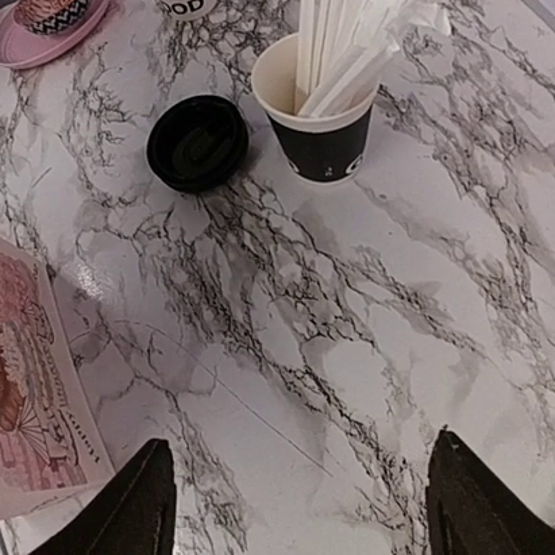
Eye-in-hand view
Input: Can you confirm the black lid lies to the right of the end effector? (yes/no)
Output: No.
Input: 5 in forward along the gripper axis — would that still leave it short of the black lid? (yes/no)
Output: Yes.
